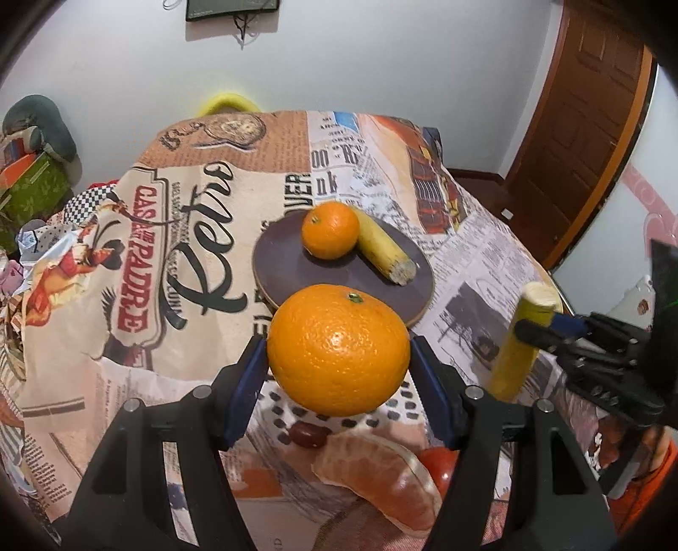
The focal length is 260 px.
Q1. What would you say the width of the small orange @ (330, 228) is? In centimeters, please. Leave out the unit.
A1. 6.2

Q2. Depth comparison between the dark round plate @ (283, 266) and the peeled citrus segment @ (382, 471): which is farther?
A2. dark round plate

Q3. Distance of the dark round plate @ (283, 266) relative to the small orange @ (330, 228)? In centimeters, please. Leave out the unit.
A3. 6.2

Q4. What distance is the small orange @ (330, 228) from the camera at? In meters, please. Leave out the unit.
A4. 0.257

